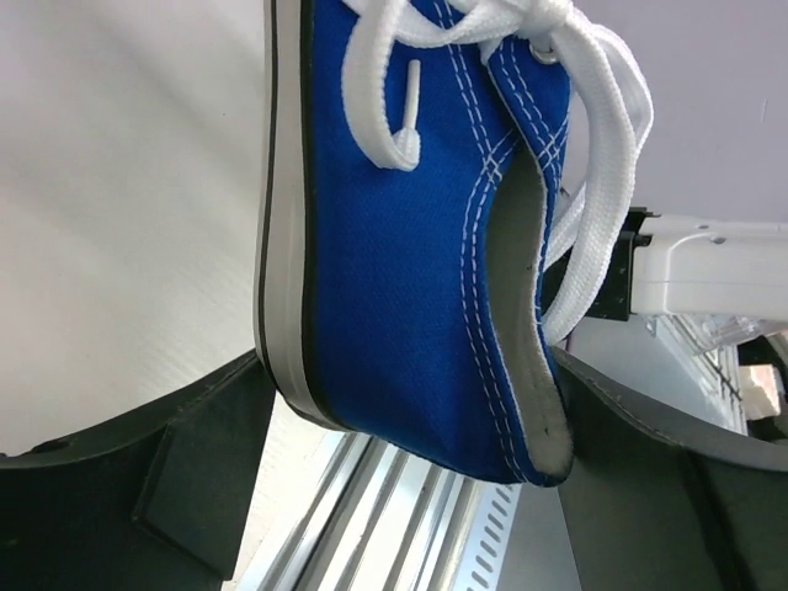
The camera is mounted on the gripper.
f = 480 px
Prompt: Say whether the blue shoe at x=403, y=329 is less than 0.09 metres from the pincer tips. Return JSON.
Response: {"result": true}

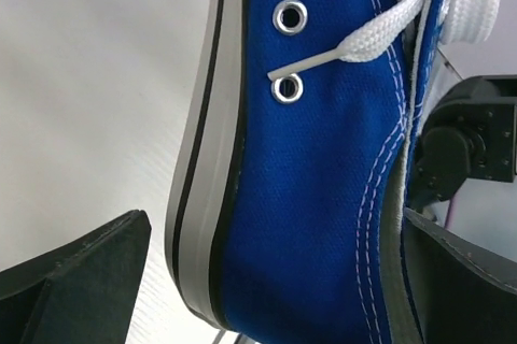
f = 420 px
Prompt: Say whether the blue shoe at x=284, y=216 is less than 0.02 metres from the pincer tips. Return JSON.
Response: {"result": false}

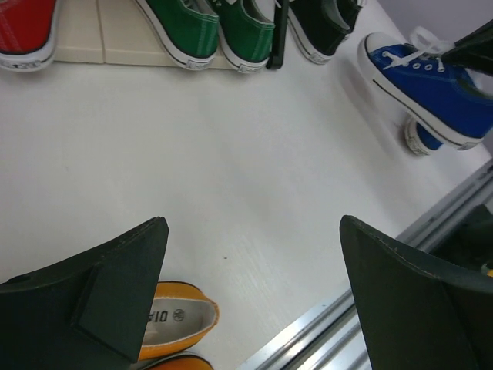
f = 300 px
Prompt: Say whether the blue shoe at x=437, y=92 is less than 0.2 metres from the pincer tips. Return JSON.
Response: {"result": false}

